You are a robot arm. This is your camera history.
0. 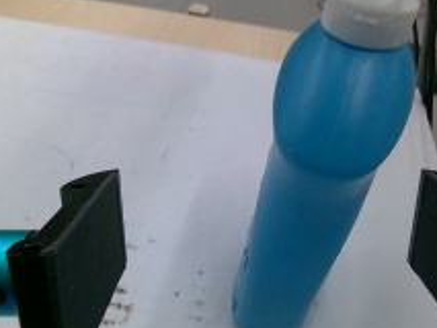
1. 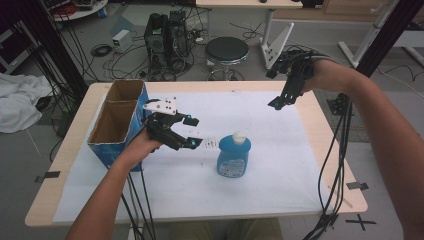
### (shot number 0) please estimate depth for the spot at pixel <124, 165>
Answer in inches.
Around 14.1 in.

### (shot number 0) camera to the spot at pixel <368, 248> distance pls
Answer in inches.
Around 12.5 in.

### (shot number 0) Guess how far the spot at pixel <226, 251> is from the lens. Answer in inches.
Around 12.0 in.

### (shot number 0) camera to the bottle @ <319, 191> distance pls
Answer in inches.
Around 6.6 in.

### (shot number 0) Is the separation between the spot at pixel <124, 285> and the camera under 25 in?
Yes.

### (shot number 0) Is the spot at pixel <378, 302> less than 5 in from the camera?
No.

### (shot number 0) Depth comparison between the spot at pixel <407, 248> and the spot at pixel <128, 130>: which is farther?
The spot at pixel <128, 130>.

